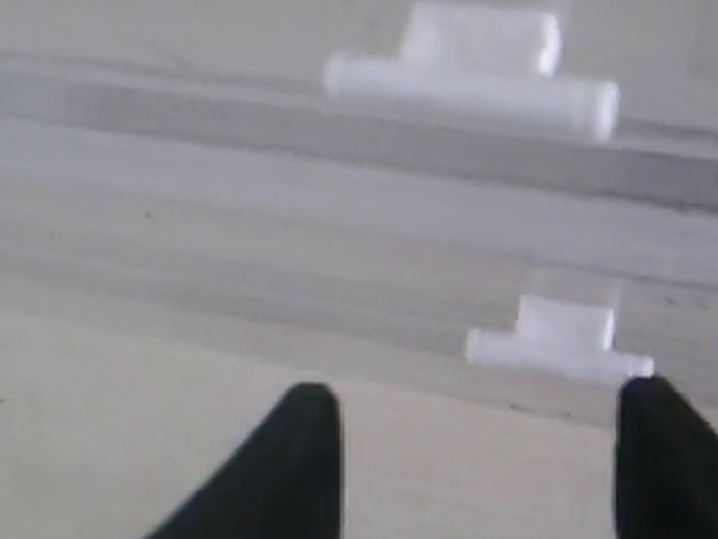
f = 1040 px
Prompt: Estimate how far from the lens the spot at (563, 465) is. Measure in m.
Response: 0.191 m.

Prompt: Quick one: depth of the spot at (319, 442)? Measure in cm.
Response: 10.7 cm.

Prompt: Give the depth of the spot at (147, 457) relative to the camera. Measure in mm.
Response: 217 mm.

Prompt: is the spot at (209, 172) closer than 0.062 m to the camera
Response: No.

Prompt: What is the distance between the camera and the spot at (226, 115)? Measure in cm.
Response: 14.8 cm.

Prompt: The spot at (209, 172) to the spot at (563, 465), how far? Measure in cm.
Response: 8.6 cm.

